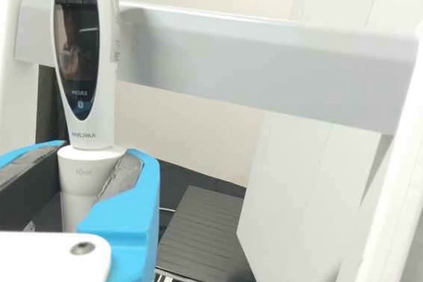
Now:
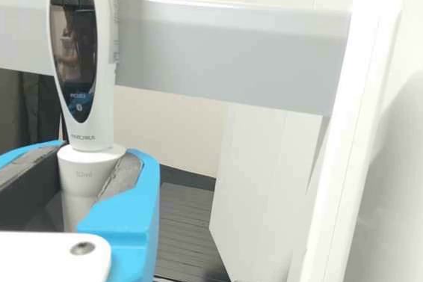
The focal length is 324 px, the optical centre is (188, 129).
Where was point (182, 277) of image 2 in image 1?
[207, 279]
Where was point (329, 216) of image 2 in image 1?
[387, 230]
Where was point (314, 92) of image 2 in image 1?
[379, 111]
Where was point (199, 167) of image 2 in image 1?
[220, 173]
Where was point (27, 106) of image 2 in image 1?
[58, 103]
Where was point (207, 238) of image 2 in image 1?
[234, 243]
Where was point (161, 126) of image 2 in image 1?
[186, 129]
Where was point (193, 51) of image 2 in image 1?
[262, 67]
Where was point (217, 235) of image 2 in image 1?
[245, 241]
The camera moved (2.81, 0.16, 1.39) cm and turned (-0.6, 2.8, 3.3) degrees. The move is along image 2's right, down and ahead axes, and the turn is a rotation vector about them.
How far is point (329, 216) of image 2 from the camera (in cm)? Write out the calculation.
Same point in image 1: (387, 230)
Lens distortion: small
With the camera's turn undone = (387, 230) rotated by (0.6, -2.8, -3.3) degrees = (370, 213)
Parallax in x = 370 - 329 = 41 px
Pixels from centre = 370 - 188 = 182 px
Depth = (focal length · move right - pixels from centre · move ahead) / parallax = (324 · 2.81 - 182 · 1.39) / 41 = (910.44 - 252.98) / 41 = 657.46 / 41 = 16.0 cm
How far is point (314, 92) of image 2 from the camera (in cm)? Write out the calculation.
Same point in image 1: (379, 111)
Lens distortion: small
With the camera's turn undone = (379, 111) rotated by (0.6, -2.8, -3.3) degrees = (357, 98)
Parallax in x = 357 - 314 = 43 px
Pixels from centre = 357 - 188 = 169 px
Depth = (focal length · move right - pixels from centre · move ahead) / parallax = (324 · 2.81 - 169 · 1.39) / 43 = (910.44 - 234.91) / 43 = 675.53 / 43 = 15.7 cm
